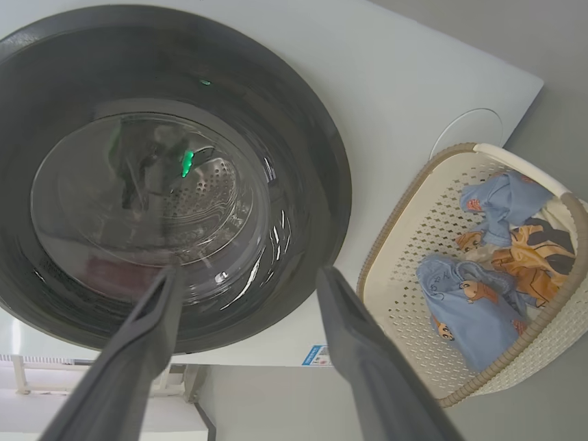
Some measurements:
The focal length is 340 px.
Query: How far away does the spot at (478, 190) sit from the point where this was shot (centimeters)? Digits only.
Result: 43.0
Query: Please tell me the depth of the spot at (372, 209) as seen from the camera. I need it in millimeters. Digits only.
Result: 516
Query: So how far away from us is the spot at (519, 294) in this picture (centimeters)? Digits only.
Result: 47.4
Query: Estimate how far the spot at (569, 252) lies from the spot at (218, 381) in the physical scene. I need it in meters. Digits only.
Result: 1.649
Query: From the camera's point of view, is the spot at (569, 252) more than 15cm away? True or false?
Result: True.
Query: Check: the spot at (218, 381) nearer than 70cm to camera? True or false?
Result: False.
